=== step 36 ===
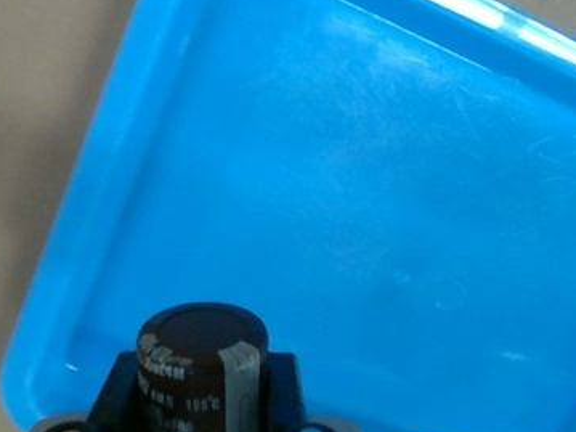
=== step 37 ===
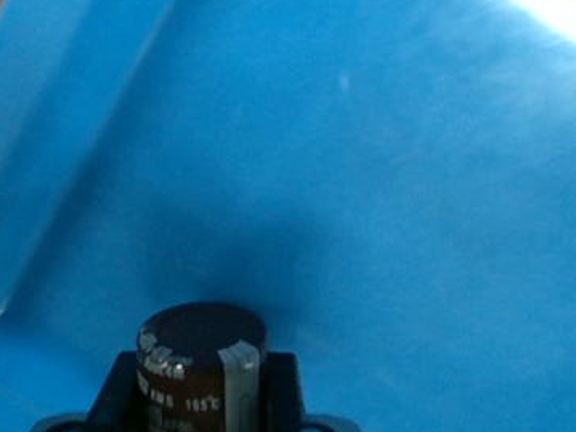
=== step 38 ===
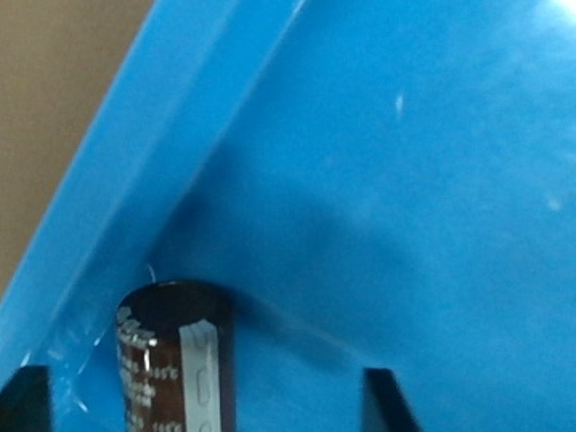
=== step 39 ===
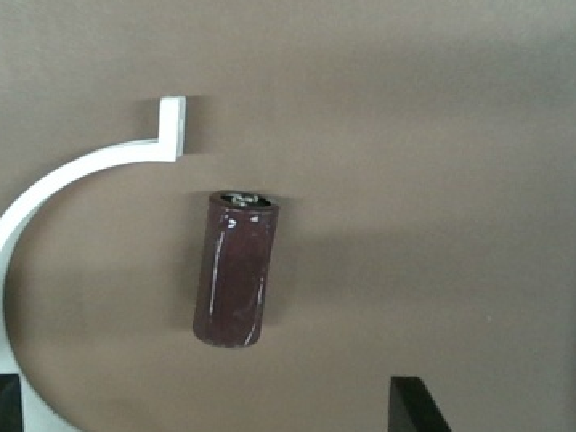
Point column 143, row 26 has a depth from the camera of 0.251 m.
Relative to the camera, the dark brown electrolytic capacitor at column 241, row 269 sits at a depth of 0.255 m.
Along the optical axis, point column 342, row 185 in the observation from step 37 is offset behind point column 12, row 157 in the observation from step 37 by 0.028 m.
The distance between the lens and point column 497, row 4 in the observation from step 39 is 0.262 m.
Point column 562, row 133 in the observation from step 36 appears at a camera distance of 0.302 m.
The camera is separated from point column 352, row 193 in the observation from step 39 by 0.278 m.
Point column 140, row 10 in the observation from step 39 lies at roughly 0.249 m from the camera.
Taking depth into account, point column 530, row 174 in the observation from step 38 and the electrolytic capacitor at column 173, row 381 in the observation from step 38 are 0.094 m apart.
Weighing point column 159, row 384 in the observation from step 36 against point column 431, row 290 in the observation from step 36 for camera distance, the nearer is point column 159, row 384 in the observation from step 36.
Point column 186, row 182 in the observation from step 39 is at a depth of 0.270 m.
